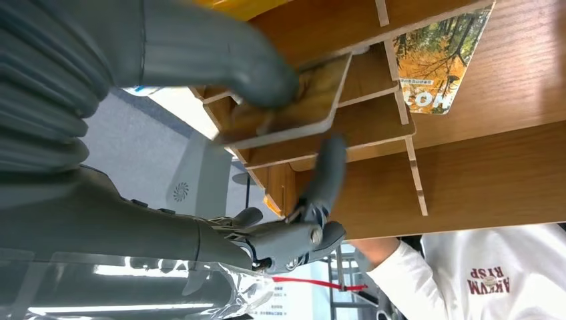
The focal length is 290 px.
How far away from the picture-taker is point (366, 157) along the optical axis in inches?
8.94

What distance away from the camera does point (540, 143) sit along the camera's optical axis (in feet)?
0.585

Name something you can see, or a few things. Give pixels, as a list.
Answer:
- room key card [294,101]

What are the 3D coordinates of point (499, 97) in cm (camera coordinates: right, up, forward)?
(13.3, 4.1, 17.4)

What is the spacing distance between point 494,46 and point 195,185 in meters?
1.203

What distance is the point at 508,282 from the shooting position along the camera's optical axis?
2.188 feet

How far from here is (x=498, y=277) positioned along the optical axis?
679 millimetres

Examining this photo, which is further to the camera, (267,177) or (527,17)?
(267,177)

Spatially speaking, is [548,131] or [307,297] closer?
[548,131]

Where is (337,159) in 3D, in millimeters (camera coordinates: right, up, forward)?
(29, 3, 153)

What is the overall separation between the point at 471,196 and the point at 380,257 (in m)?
0.502

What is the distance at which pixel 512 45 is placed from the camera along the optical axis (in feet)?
0.504

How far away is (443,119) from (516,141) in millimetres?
47

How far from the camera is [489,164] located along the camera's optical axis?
7.39 inches

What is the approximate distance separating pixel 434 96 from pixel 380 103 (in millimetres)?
48

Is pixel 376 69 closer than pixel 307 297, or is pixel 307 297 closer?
pixel 376 69

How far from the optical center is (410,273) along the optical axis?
0.663 meters

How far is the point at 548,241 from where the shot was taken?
673mm
